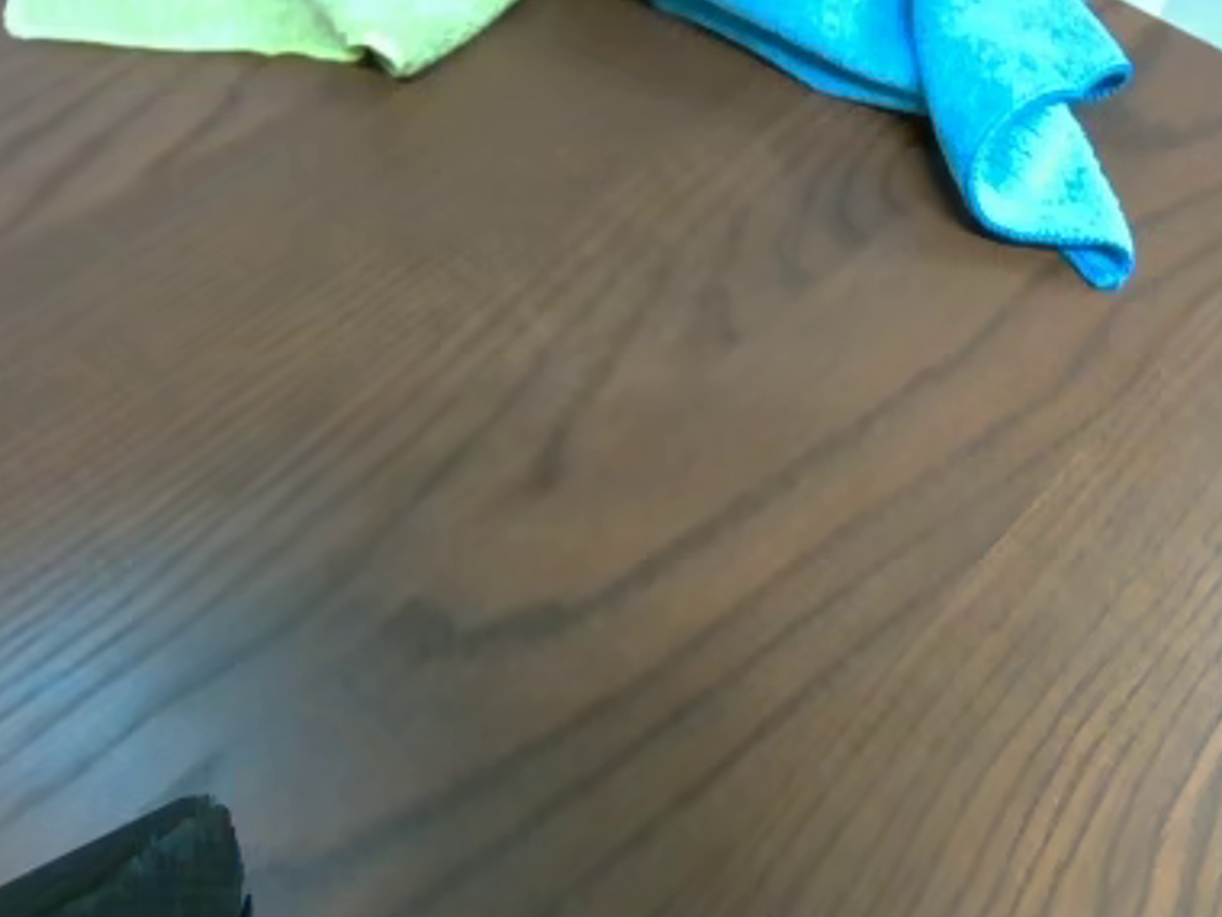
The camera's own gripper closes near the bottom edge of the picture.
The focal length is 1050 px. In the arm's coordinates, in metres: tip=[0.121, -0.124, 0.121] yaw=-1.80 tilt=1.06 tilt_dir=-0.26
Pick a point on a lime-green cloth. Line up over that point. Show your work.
Lime-green cloth: at (323, 1)
Spot straight below the gripper: below the picture
Gap right in the picture ≈ -0.144 m
Gap up in the picture ≈ 0.329 m
Picture right, in the arm's axes = (cos(yaw), sin(yaw)) = (cos(-1.80), sin(-1.80)) = (-0.227, -0.974)
Picture up, in the arm's axes = (-sin(yaw), cos(yaw)) = (0.974, -0.227)
Move = gap right × picture right + gap up × picture up = -0.144 × (-0.227, -0.974) + 0.329 × (0.974, -0.227) = (0.353, 0.066) m
Target = tip + move = (0.121, -0.124) + (0.353, 0.066) = (0.474, -0.058) m
Length of the move = √(0.353² + 0.066²) = 0.359 m
Lined up already (within 0.02 m)? 0.359 ≥ 0.02, so no
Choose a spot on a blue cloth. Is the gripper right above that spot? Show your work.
Blue cloth: at (947, 33)
Spot straight below the gripper: below the picture
Gap right in the picture ≈ 0.069 m
Gap up in the picture ≈ 0.306 m
Picture right, in the arm's axes = (cos(yaw), sin(yaw)) = (cos(-1.80), sin(-1.80)) = (-0.227, -0.974)
Picture up, in the arm's axes = (-sin(yaw), cos(yaw)) = (0.974, -0.227)
Move = gap right × picture right + gap up × picture up = 0.069 × (-0.227, -0.974) + 0.306 × (0.974, -0.227) = (0.282, -0.137) m
Target = tip + move = (0.121, -0.124) + (0.282, -0.137) = (0.403, -0.261) m
Length of the move = √(0.282² + (-0.137)²) = 0.314 m
Lined up (within 0.02 m)? 0.314 ≥ 0.02, so no
